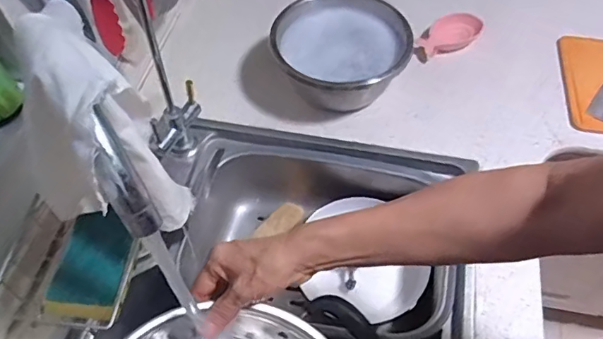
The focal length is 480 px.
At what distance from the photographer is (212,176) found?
695 mm

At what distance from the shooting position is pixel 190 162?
0.682 meters

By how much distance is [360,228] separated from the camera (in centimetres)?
38.8

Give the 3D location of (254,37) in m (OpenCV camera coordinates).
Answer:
(-0.079, -0.228, 0.860)

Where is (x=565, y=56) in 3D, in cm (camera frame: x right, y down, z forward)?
(42.4, -18.0, 76.2)

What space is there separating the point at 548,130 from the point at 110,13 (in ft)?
1.972

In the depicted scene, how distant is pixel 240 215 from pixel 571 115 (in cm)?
51.0

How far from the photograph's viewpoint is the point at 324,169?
0.689 metres

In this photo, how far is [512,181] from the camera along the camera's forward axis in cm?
36.1

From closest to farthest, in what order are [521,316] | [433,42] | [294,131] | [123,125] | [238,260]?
[123,125]
[238,260]
[521,316]
[294,131]
[433,42]

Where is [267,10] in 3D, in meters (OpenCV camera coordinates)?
(-0.057, -0.281, 0.882)

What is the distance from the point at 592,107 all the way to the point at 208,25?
628 mm

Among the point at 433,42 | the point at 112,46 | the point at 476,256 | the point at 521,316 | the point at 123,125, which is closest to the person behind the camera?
the point at 123,125

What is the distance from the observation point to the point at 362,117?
0.691 metres

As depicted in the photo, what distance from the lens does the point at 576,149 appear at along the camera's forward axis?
0.655 meters

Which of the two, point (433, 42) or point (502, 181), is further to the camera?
point (433, 42)

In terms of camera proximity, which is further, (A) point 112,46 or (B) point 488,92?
(B) point 488,92

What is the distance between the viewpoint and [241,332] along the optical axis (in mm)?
510

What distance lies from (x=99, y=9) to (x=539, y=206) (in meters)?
0.536

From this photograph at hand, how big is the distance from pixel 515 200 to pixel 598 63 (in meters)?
0.543

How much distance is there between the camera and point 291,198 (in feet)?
2.444

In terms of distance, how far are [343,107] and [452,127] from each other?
161mm
